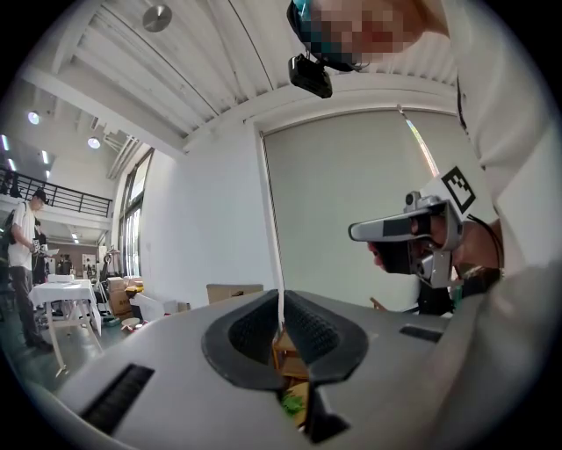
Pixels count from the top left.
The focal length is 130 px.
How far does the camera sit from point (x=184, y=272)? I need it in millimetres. The depth is 1277 millimetres.
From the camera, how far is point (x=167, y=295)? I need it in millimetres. It's roughly 1357 millimetres from the lens.
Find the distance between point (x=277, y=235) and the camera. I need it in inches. About 49.1 inches from the camera.
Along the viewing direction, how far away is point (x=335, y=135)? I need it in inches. That's 48.1 inches.
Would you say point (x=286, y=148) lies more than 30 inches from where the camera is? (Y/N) Y
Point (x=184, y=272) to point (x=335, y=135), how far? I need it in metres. Best guess: 2.268 metres.
